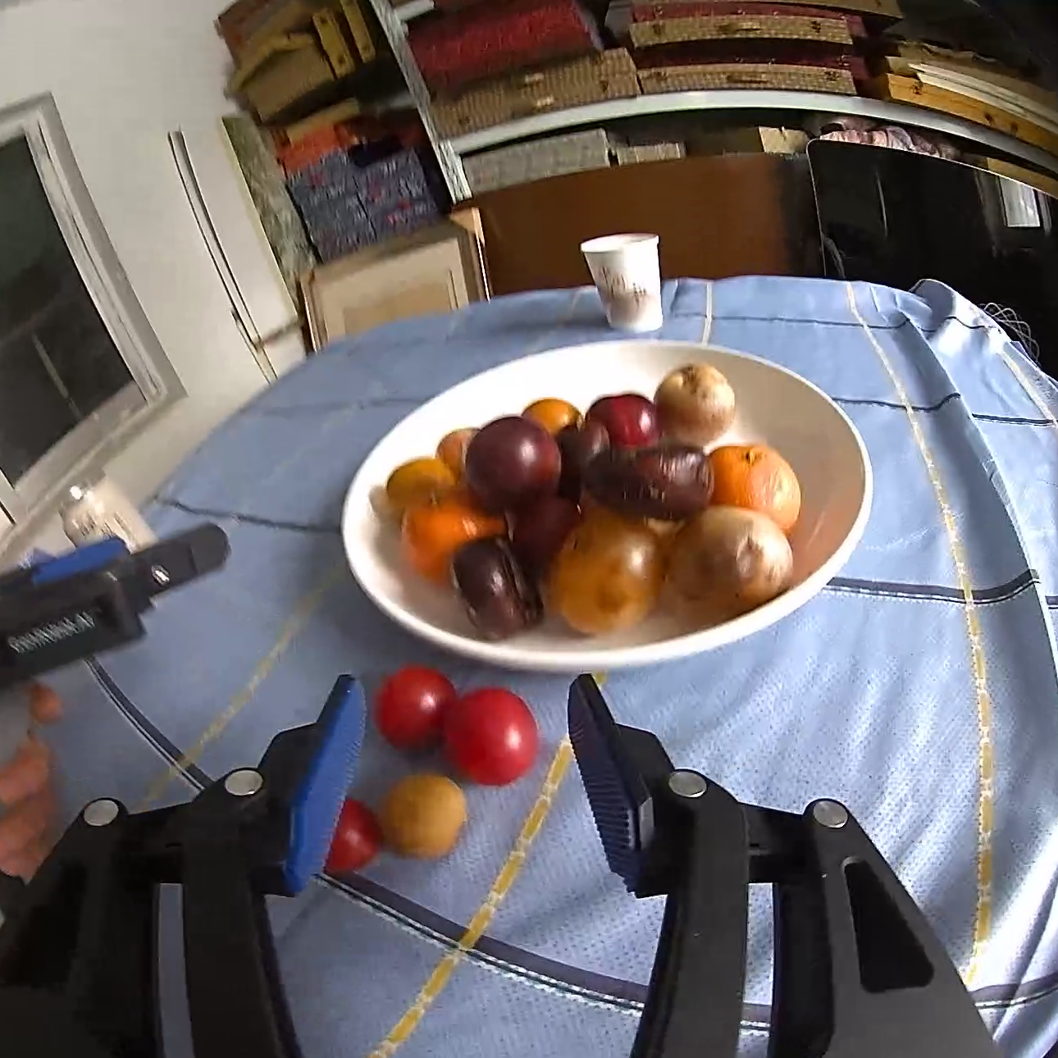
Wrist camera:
Rejecting the object shown lower in the frame, which of the yellowish fruit at (x=421, y=816) or the dark fruit at (x=513, y=460) would be chosen?
A. the yellowish fruit B. the dark fruit
B.
When a scanner sweeps this picture from top to bottom, does it reach the paper cup at (x=622, y=261) earlier than the yellowish fruit at (x=421, y=816)?
A. no B. yes
B.
Would the yellowish fruit at (x=421, y=816) need a longer hook than the paper cup at (x=622, y=261) to pull it in to the camera?
A. yes B. no
B.
If the paper cup at (x=622, y=261) and the dark fruit at (x=513, y=460) swapped places, would the paper cup at (x=622, y=261) end up farther from the camera than it is now?
A. yes B. no
B.
